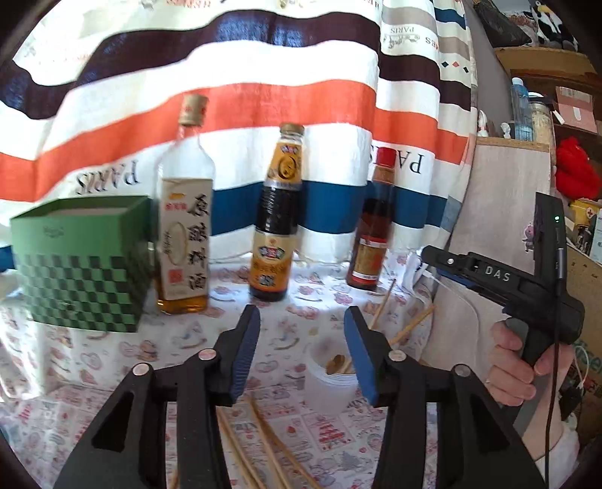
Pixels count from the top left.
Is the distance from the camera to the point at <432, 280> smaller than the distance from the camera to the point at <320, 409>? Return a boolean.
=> false
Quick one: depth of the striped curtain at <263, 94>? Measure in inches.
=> 10.0
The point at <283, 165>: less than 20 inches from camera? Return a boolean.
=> true
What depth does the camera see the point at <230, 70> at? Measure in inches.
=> 8.5
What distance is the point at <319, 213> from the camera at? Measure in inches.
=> 11.6
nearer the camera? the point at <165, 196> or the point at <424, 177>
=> point at <165, 196>
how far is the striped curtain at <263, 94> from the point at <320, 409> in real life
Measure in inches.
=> 18.0
